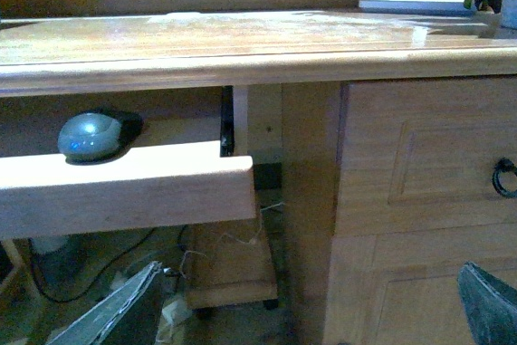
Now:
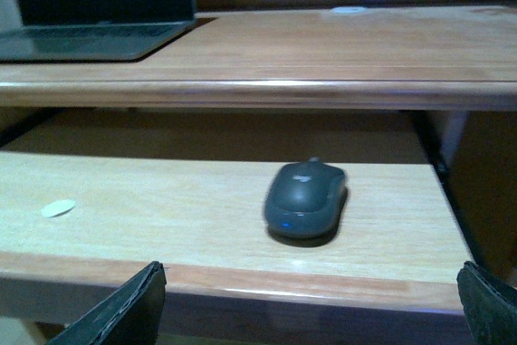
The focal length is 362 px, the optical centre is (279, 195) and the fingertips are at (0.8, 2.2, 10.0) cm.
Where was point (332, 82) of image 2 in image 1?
[97, 63]
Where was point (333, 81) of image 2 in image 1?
[98, 62]
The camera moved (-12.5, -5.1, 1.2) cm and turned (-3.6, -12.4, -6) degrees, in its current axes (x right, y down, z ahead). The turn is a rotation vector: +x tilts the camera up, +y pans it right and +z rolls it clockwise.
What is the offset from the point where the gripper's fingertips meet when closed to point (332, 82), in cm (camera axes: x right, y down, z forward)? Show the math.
Match in image 1: (97, 63)
Lens distortion: small
Corrected for the turn = (97, 63) rotated by (3.6, 12.4, 6) degrees = (198, 34)
Disparity in x = 198 - 332 = -134 px
Pixels from centre = 198 - 279 = -81 px
Depth = (focal length * move right - pixels from centre * move ahead) / disparity = (362 * (-12.5) - (-81) * 1.2) / (-134) = (-4525 - (-97.2)) / (-134) = -4427.8 / (-134) = 33.0 cm
Right of the camera = (x - centre x) * depth / focal length = (332 - 279) * 33.0 / 362 = 4.8 cm
Down from the camera = (y - centre y) * depth / focal length = (82 - 195) * 33.0 / 362 = -10.3 cm
Offset = (right, down, depth) - fingertips = (4.8, -10.3, 33.0) - (0.8, 2.2, 10.0) = (4.0, -12.5, 23.0) cm
If I closed now, would that point be between the fingertips? no
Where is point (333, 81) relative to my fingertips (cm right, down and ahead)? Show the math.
Match in image 1: (98, 62)
Lens distortion: small
Corrected for the turn = (98, 62) rotated by (3.6, 12.4, 6) degrees = (199, 33)
Disparity in x = 199 - 333 = -134 px
Pixels from centre = 199 - 279 = -80 px
Depth = (focal length * move right - pixels from centre * move ahead) / disparity = (362 * (-12.5) - (-80) * 1.2) / (-134) = (-4525 - (-96)) / (-134) = -4429 / (-134) = 33.1 cm
Right of the camera = (x - centre x) * depth / focal length = (333 - 279) * 33.1 / 362 = 4.9 cm
Down from the camera = (y - centre y) * depth / focal length = (81 - 195) * 33.1 / 362 = -10.4 cm
Offset = (right, down, depth) - fingertips = (4.9, -10.4, 33.1) - (0.8, 2.2, 10.0) = (4.1, -12.6, 23.1) cm
If I closed now, would that point be between the fingertips? no
